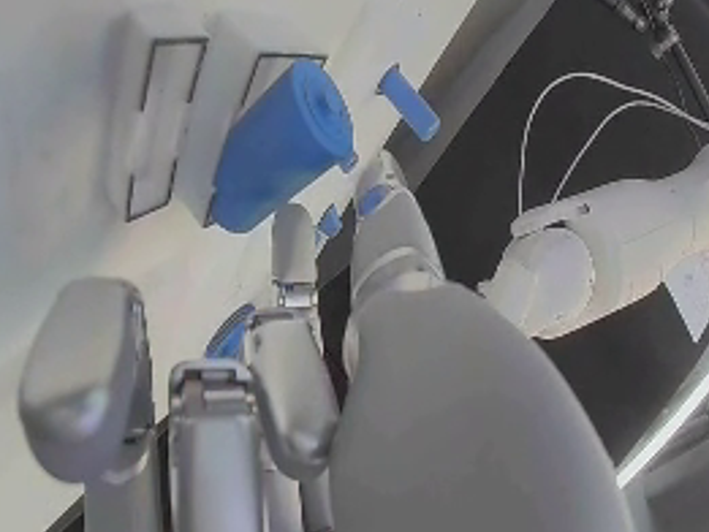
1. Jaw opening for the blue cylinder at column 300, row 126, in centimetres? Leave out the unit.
2.8
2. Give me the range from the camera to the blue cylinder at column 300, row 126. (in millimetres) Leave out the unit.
110
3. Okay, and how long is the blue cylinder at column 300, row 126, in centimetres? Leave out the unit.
6.0
